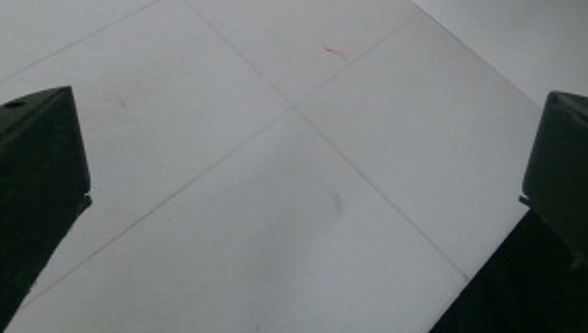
The z-distance from the camera to the paper sheet located at (521, 13) is 10.4 in.
As the crow flies, the spot at (525, 214) to the paper sheet located at (521, 13) is 4.8 in.
The photo places the spot at (525, 214) at a depth of 8.9 in.
The spot at (385, 294) lies at a distance from the spot at (3, 95) of about 7.3 in.
